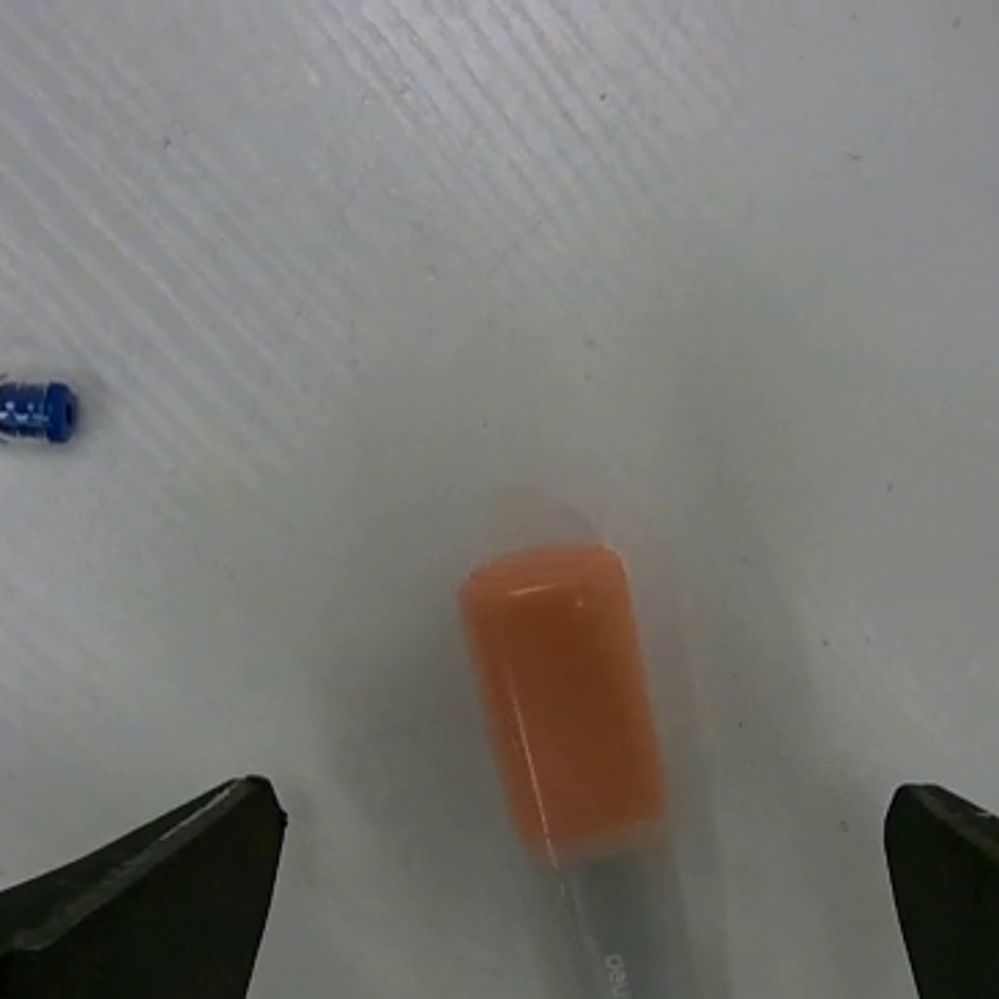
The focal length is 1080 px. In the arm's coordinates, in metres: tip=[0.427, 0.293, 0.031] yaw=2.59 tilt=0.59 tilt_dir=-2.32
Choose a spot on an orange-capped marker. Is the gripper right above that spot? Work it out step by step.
Orange-capped marker: pixel (565, 702)
Going straight down, the gripper lands at: (571, 783)
Gap right in the image ≈ -0.001 m
Gap up in the image ≈ 0.013 m
Image right, in the arm's axes = (cos(yaw), sin(yaw)) = (cos(2.59), sin(2.59)) = (-0.852, 0.524)
Image up, in the arm's axes = (-sin(yaw), cos(yaw)) = (-0.524, -0.852)
Move = gap right * image right + gap up * image up = -0.001 * (-0.852, 0.524) + 0.013 * (-0.524, -0.852) = (-0.006, -0.012) m
New position = tip + move = (0.427, 0.293) + (-0.006, -0.012) = (0.421, 0.281) m
Distance to move = sqrt((-0.006)^2 + (-0.012)^2) = 0.013 m
Lined up (within 0.02 m)? 0.013 < 0.02, so yes
